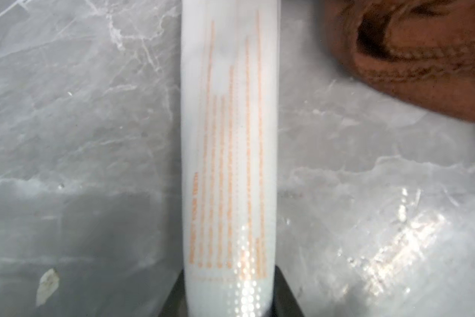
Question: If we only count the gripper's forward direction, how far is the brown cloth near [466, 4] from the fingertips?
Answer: 4.9 centimeters.

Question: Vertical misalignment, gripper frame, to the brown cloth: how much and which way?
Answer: 8.6 centimeters up.

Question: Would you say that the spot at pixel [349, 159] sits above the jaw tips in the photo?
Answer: Yes.

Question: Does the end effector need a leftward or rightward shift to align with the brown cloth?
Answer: Right.

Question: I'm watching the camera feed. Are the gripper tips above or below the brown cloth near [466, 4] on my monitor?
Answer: Below.

